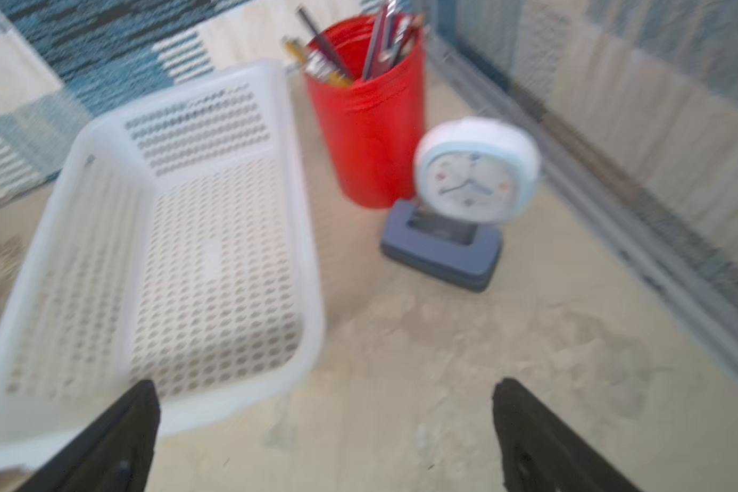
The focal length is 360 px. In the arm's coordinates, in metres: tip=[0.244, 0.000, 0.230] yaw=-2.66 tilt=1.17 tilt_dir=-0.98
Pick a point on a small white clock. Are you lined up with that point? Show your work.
Small white clock: pixel (474, 174)
Spot straight below the gripper: (405, 482)
Gap right in the image ≈ 0.094 m
Gap up in the image ≈ 0.205 m
Image right, in the arm's axes = (cos(yaw), sin(yaw)) = (cos(-2.66), sin(-2.66)) = (-0.886, -0.463)
Image up, in the arm's axes = (-sin(yaw), cos(yaw)) = (0.463, -0.886)
Move = gap right * image right + gap up * image up = 0.094 * (-0.886, -0.463) + 0.205 * (0.463, -0.886) = (0.012, -0.225) m
Target = tip + move = (0.244, 0.000) + (0.012, -0.225) = (0.256, -0.225) m
Length of the move = sqrt(0.012^2 + (-0.225)^2) = 0.225 m
Lined up (within 0.02 m)? 0.225 >= 0.02, so no
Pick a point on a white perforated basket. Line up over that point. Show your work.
White perforated basket: pixel (307, 240)
Spot straight below the gripper: (405, 482)
Gap right in the image ≈ -0.049 m
Gap up in the image ≈ 0.134 m
Image right, in the arm's axes = (cos(yaw), sin(yaw)) = (cos(-2.66), sin(-2.66)) = (-0.886, -0.463)
Image up, in the arm's axes = (-sin(yaw), cos(yaw)) = (0.463, -0.886)
Move = gap right * image right + gap up * image up = -0.049 * (-0.886, -0.463) + 0.134 * (0.463, -0.886) = (0.105, -0.096) m
Target = tip + move = (0.244, 0.000) + (0.105, -0.096) = (0.349, -0.096) m
Length of the move = sqrt(0.105^2 + (-0.096)^2) = 0.142 m
Lined up before moving (within 0.02 m)? 0.142 >= 0.02, so no
